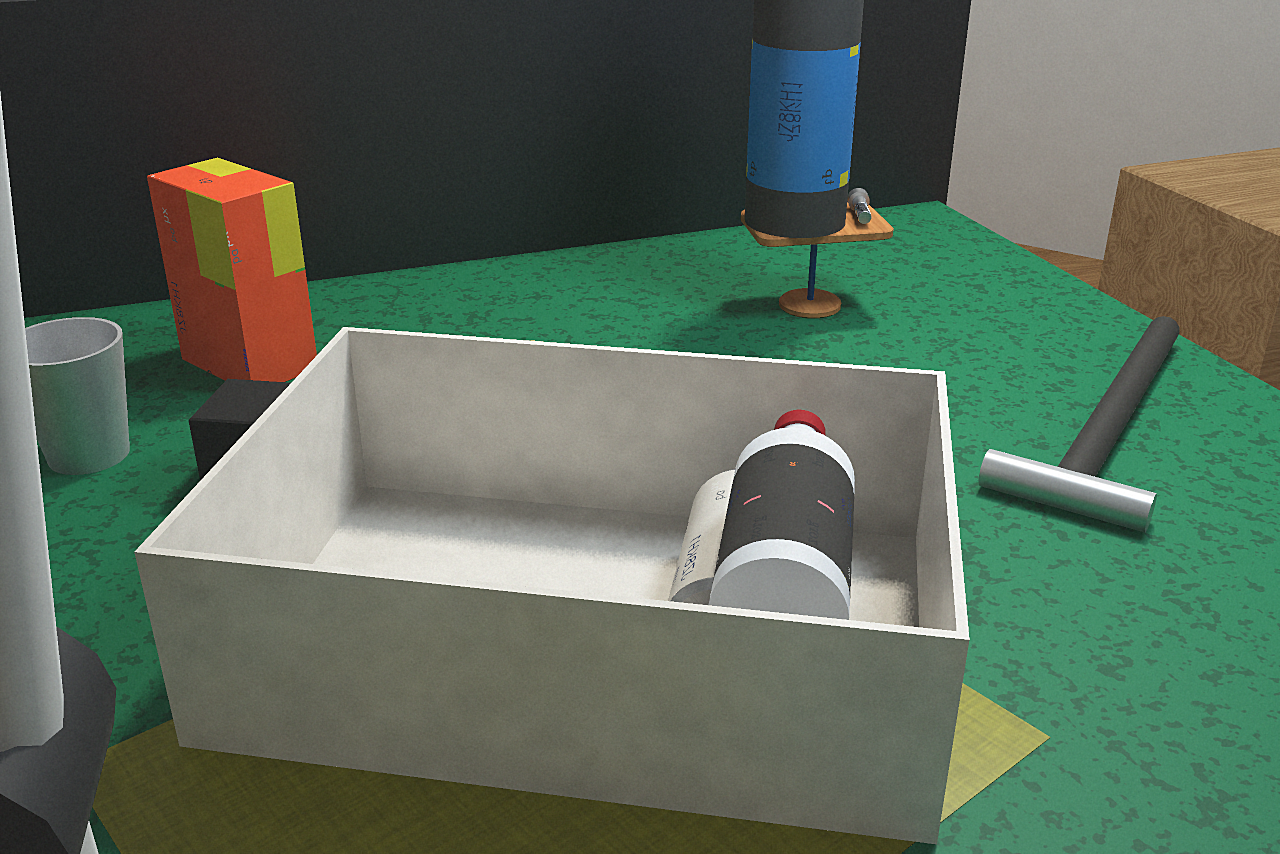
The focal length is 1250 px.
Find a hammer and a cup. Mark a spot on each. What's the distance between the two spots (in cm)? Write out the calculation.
Hammer: pixel (1092, 448), depth ≈ 86.5 cm
Cup: pixel (79, 393), depth ≈ 84.7 cm
Difference in the image plane ≈ 69.1 cm
Depth difference = 86.5 − 84.7 = 1.8 cm
Total distance = √(difference in the image plane² + depth difference²) = √(69.1² + 1.8²) = 69.1 cm
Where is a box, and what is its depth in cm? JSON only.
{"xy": [234, 270], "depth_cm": 93.9}
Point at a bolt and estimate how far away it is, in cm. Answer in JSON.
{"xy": [860, 204], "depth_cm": 109.4}
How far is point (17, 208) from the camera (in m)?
1.078
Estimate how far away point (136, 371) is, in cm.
102.6
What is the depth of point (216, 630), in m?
0.600
